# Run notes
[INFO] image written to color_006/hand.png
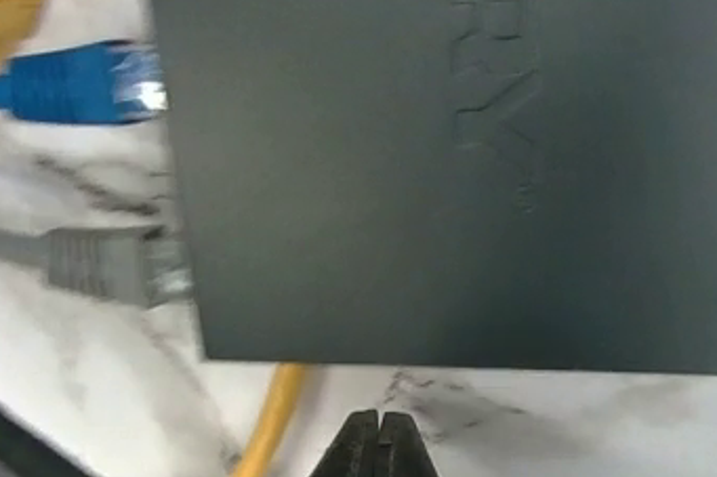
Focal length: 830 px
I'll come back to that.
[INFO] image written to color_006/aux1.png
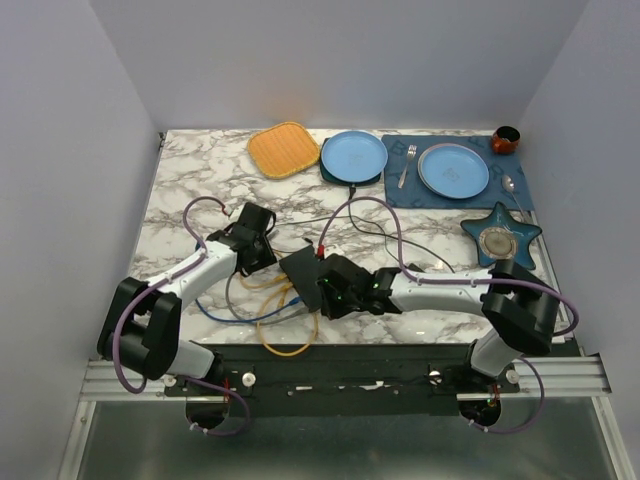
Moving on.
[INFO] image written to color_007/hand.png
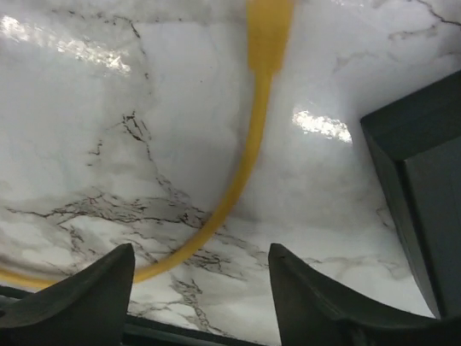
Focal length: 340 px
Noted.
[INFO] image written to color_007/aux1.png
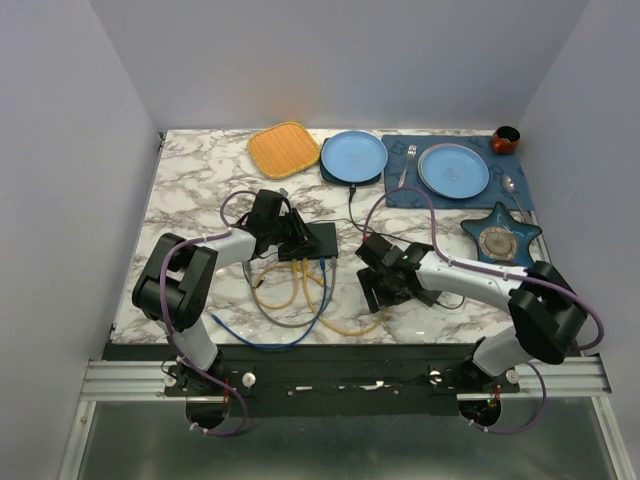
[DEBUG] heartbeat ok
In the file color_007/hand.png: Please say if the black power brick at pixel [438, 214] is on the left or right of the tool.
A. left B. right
B
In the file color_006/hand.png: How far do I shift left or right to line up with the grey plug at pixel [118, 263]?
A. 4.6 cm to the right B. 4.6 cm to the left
B
